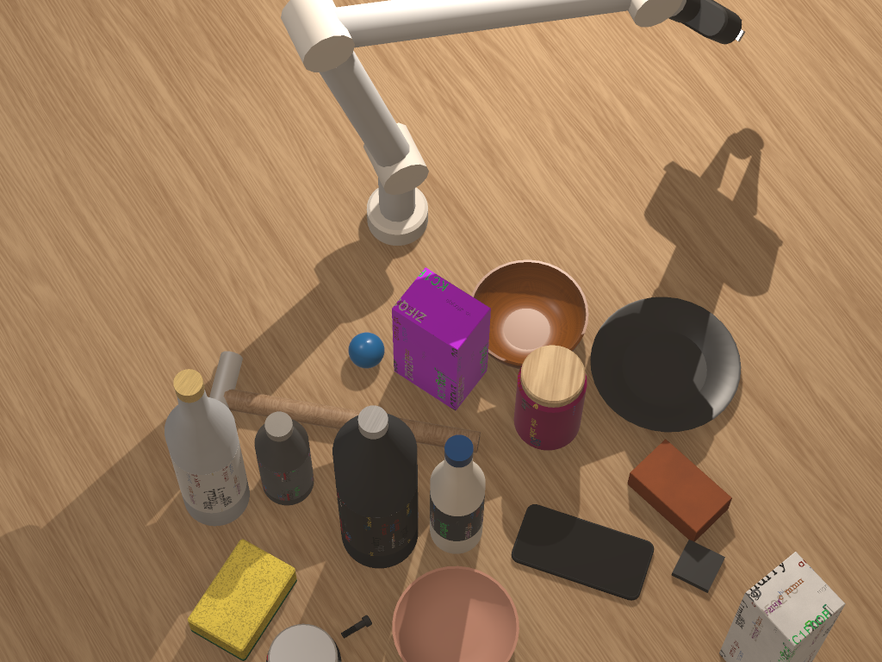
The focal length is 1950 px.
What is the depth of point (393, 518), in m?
2.084
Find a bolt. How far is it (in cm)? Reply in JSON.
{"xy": [357, 627], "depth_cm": 216.9}
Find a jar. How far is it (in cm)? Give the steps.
Pixel: (549, 397)
Endpoints: (516, 394), (583, 401)
Size in pixels = √((583 - 516)² + (401 - 394)²) = 67 px
Physical size ≈ 7.5 cm
Depth = focal length × physical size / size in pixels = 1950 × 7.5 / 67 = 218.3 cm
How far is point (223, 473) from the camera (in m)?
2.114
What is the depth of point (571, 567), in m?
2.203
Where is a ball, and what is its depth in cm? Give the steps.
Pixel: (366, 350)
Endpoints: (349, 350), (383, 350)
Size in pixels = 383 - 349 = 34 px
Physical size ≈ 4.0 cm
Depth = focal length × physical size / size in pixels = 1950 × 4.0 / 34 = 229.4 cm
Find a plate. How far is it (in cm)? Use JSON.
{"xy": [665, 364], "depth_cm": 232.5}
